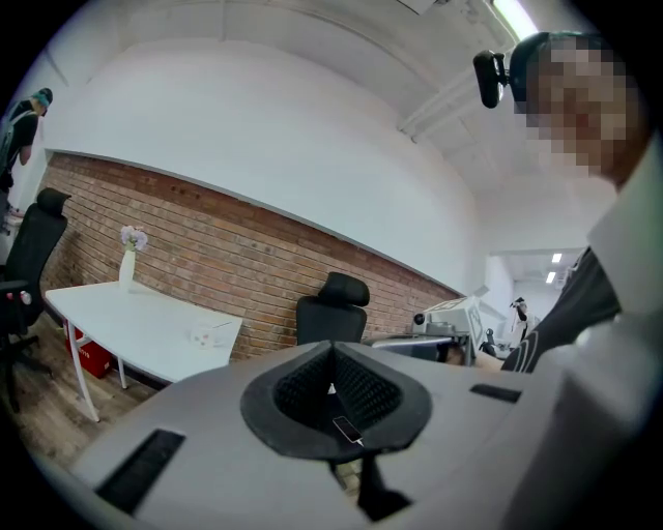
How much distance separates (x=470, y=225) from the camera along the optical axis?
1.855 m

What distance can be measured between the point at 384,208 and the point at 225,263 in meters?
1.165

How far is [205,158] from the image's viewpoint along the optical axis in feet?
2.096

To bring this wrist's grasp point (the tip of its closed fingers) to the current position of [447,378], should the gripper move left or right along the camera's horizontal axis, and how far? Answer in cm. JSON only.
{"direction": "right", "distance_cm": 4.0}

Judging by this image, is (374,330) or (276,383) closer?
(276,383)

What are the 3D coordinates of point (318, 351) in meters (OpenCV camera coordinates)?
(-0.009, 0.059, 0.099)

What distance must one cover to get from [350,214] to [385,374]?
1.025 metres

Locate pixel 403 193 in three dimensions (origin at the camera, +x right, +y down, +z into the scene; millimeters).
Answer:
(631, -630, 1229)

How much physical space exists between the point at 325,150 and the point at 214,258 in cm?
100.2

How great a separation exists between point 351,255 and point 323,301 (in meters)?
0.416

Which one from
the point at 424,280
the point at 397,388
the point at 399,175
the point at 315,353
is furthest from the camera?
the point at 424,280

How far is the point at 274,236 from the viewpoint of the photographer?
37.10 inches

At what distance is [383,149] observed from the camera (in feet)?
3.798

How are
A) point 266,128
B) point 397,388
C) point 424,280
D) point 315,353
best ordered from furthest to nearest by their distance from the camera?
point 424,280
point 266,128
point 315,353
point 397,388

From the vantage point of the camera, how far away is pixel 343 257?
1.137 m

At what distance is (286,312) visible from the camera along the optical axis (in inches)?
38.15

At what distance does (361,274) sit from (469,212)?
2178mm

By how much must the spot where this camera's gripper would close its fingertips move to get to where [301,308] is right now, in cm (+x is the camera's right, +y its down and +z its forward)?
(-18.0, 20.8, 78.3)

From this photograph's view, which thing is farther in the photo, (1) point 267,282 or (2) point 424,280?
(2) point 424,280

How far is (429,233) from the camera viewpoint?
1.367m

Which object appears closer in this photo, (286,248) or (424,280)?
(286,248)

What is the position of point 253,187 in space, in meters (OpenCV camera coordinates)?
(-0.430, -0.426, 0.761)

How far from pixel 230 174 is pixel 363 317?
122.6 centimetres

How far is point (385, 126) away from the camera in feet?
3.901

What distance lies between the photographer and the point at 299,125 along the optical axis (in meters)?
0.860

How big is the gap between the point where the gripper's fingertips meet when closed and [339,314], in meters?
0.923

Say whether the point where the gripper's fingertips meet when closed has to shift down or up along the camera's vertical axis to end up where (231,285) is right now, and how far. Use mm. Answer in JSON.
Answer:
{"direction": "down", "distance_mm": 69}
